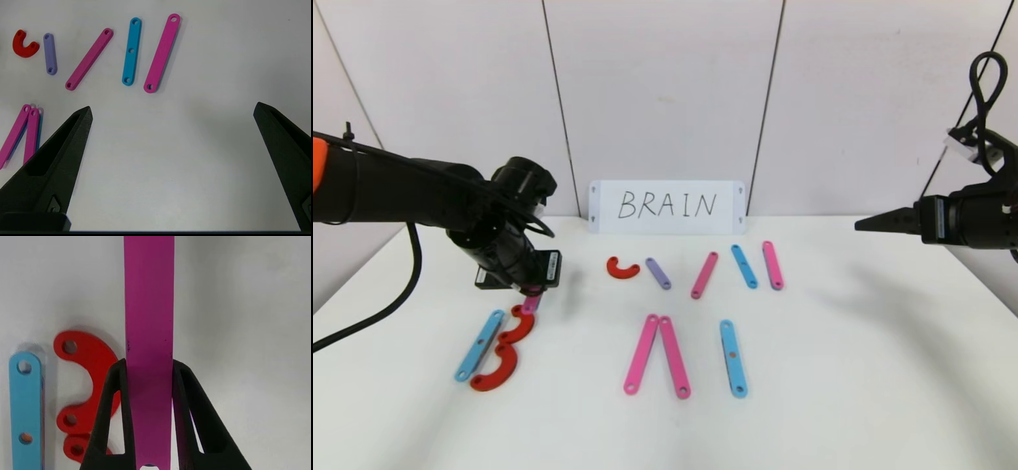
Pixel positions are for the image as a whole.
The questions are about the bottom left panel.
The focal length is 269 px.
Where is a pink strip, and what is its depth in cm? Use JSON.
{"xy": [149, 357], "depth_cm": 11.6}
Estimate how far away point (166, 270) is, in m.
0.105
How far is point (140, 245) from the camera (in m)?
0.102
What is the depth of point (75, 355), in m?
0.171
